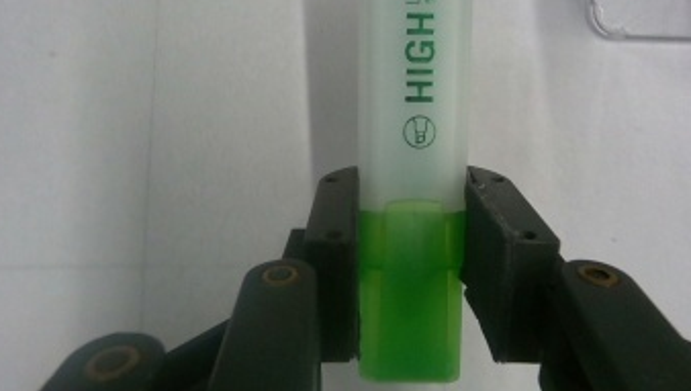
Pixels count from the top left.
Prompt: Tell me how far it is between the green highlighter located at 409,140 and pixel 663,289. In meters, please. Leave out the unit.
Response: 0.124

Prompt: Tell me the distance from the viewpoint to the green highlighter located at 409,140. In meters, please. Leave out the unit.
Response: 0.079

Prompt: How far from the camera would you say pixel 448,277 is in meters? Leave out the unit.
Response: 0.082

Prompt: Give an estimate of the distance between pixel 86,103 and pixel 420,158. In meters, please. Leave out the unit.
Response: 0.120

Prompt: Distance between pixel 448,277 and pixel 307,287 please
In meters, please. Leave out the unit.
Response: 0.029

